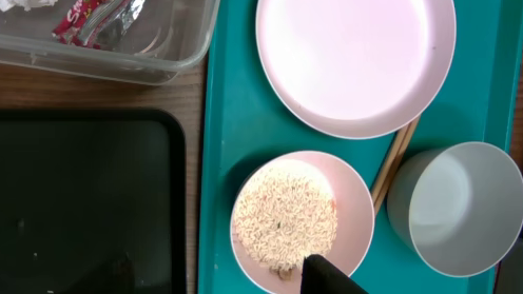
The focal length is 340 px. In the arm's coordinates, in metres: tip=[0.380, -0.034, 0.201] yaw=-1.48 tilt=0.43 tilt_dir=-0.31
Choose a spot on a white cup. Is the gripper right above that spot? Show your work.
White cup: pixel (456, 198)
Going straight down, the gripper lands at: (177, 172)
Offset right in the image ≈ 0.279 m
Offset up in the image ≈ -0.030 m
Image right, in the arm's axes = (cos(yaw), sin(yaw)) = (cos(-1.48), sin(-1.48)) = (0.091, -0.996)
Image up, in the arm's axes = (-sin(yaw), cos(yaw)) = (0.996, 0.091)
Move = offset right × image right + offset up × image up = 0.279 × (0.091, -0.996) + (-0.030) × (0.996, 0.091) = (-0.004, -0.281) m
Target = tip + move = (0.380, -0.034) + (-0.004, -0.281) = (0.376, -0.315) m
Length of the move = √((-0.004)² + (-0.281)²) = 0.281 m
Lined up (within 0.02 m)? 0.281 ≥ 0.02, so no
